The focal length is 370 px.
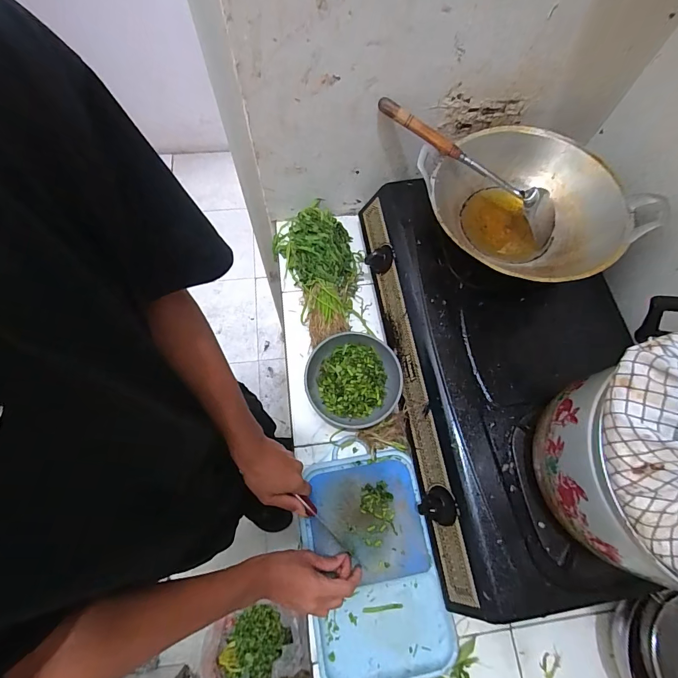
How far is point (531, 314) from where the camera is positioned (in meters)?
0.626

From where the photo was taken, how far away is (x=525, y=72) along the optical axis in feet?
1.817

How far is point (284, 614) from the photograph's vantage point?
906mm

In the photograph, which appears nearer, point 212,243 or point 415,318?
point 212,243

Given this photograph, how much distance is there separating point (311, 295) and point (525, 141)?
0.446 m

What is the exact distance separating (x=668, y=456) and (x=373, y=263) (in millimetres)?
478

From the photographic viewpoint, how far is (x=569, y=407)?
0.430 m

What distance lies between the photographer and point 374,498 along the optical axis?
581mm

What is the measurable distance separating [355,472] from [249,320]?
106.7cm

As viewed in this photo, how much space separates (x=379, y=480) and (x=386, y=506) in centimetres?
3.9

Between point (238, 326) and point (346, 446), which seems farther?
point (238, 326)

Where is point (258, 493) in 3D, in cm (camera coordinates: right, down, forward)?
(-11.3, 21.8, 51.7)

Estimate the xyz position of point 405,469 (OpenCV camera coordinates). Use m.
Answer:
(0.108, 0.213, 0.601)

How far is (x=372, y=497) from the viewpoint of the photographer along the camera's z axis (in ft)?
1.908

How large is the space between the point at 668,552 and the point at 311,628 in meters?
0.460

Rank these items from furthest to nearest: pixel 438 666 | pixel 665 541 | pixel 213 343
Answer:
pixel 438 666, pixel 213 343, pixel 665 541

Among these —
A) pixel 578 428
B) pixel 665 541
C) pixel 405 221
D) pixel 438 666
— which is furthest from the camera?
pixel 405 221

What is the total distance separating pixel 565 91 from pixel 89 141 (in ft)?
2.250

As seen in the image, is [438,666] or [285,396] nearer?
[438,666]

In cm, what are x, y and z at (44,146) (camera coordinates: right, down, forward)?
(-19.9, -13.0, 24.9)

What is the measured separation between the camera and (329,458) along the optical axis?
0.624 metres

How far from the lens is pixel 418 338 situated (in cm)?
60.0

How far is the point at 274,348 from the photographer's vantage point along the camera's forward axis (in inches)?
59.24
